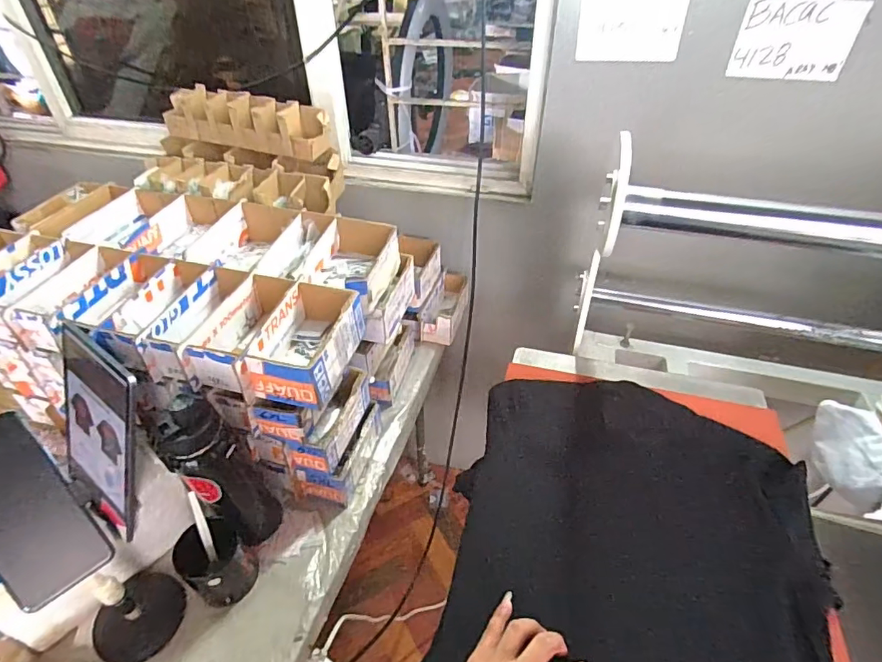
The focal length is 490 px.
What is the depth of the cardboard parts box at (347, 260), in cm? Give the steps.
Endpoints: (397, 234), (362, 307)
True size: about 12.6 cm
Apparent size = sqrt((397 - 362)^2 + (307 - 234)^2) = 81 px
Depth = focal length * true size / apparent size = 490 * 12.6 / 81 = 76.2 cm
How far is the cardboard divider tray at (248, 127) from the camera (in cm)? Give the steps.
Endpoints: (164, 114), (334, 144)
True size: about 33.7 cm
Apparent size = sqrt((334 - 164)^2 + (144 - 114)^2) = 173 px
Depth = focal length * true size / apparent size = 490 * 33.7 / 173 = 95.5 cm
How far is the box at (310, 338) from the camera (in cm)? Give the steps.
Endpoints: (333, 287), (276, 401)
True size: about 16.6 cm
Apparent size = sqrt((333 - 276)^2 + (401 - 287)^2) = 127 px
Depth = focal length * true size / apparent size = 490 * 16.6 / 127 = 64.0 cm
